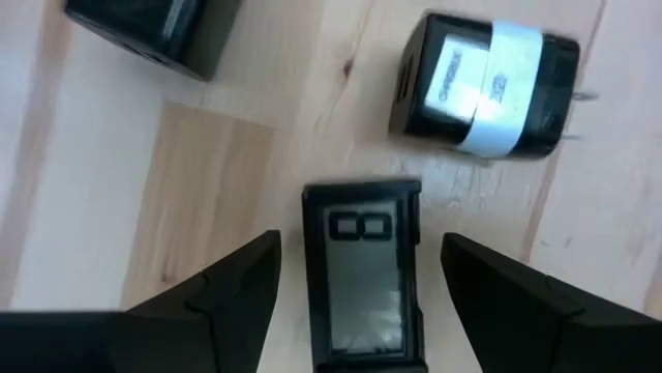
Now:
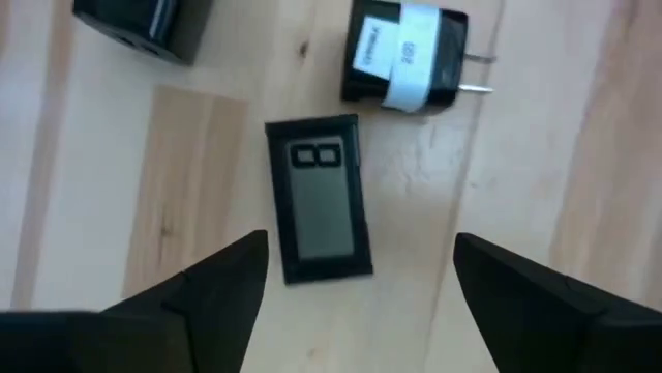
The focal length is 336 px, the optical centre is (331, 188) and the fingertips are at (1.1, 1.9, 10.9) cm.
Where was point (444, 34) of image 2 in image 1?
[546, 66]
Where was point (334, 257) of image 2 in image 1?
[377, 351]
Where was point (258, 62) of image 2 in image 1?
[291, 81]
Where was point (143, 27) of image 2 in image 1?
[151, 34]
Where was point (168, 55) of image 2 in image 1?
[181, 68]
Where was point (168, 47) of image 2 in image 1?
[182, 60]
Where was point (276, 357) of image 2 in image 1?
out of view
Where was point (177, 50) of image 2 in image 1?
[193, 64]
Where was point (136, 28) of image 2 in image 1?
[142, 35]
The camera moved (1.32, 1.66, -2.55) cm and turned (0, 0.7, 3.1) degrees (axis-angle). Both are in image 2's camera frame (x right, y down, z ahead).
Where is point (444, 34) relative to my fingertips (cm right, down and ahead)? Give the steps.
Same point in image 1: (546, 66)
Lens distortion: small
With the camera's turn undone = (546, 66) rotated by (0, -0.7, -3.1) degrees = (533, 56)
Disparity in x = 533 - 444 = 89 px
Pixels from centre = 533 - 331 = 202 px
Depth = (focal length * move right - pixels from centre * move ahead) / disparity = (336 * 1.32 - 202 * (-2.55)) / 89 = (443.52 - (-515.1)) / 89 = 958.62 / 89 = 10.8 cm
Right of the camera = (x - centre x) * depth / focal length = (444 - 331) * 10.8 / 336 = 3.6 cm
Down from the camera = (y - centre y) * depth / focal length = (34 - 188) * 10.8 / 336 = -5.0 cm
Offset = (right, down, depth) - fingertips = (3.6, -5.0, 10.8) - (1.1, 1.9, 10.9) = (2.5, -6.9, -0.1) cm
Would the fingertips close on that exact spot? no
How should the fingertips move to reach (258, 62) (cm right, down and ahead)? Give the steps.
Same point in image 1: (291, 81)
Lens distortion: small
With the camera's turn undone = (291, 81) rotated by (0, -0.7, -3.1) degrees = (281, 83)
Disparity in x = 281 - 258 = 23 px
Pixels from centre = 281 - 331 = -50 px
Depth = (focal length * move right - pixels from centre * move ahead) / disparity = (336 * 1.32 - (-50) * (-2.55)) / 23 = (443.52 - 127.5) / 23 = 316.02 / 23 = 13.7 cm
Right of the camera = (x - centre x) * depth / focal length = (258 - 331) * 13.7 / 336 = -3.0 cm
Down from the camera = (y - centre y) * depth / focal length = (62 - 188) * 13.7 / 336 = -5.1 cm
Offset = (right, down, depth) - fingertips = (-3.0, -5.1, 13.7) - (1.1, 1.9, 10.9) = (-4.1, -7.0, 2.8) cm
Would the fingertips close on that exact spot? no
